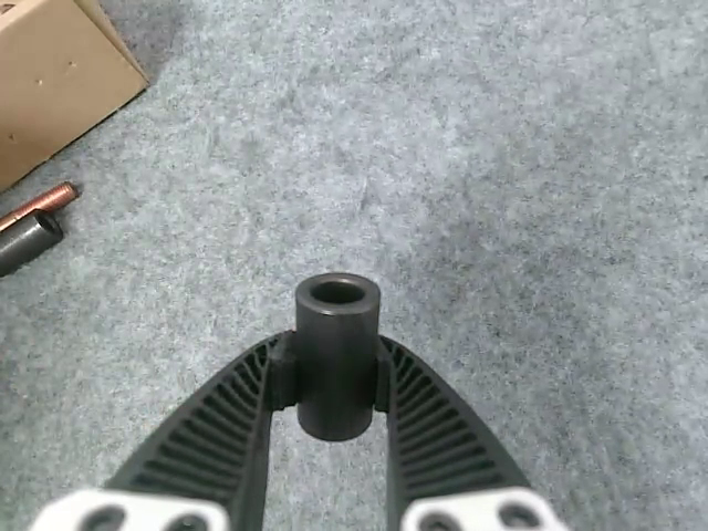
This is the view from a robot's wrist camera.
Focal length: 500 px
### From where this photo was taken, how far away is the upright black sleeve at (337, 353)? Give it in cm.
Somewhere near 11.3 centimeters.

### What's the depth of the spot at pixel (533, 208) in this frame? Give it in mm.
222 millimeters or so.

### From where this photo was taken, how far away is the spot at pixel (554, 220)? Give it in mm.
219 millimeters, roughly.

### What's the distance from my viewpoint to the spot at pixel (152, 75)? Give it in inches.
Maybe 10.7 inches.

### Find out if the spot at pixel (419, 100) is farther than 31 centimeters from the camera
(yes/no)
No

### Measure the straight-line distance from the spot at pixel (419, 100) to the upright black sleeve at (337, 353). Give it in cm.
The distance is about 16.8 centimeters.

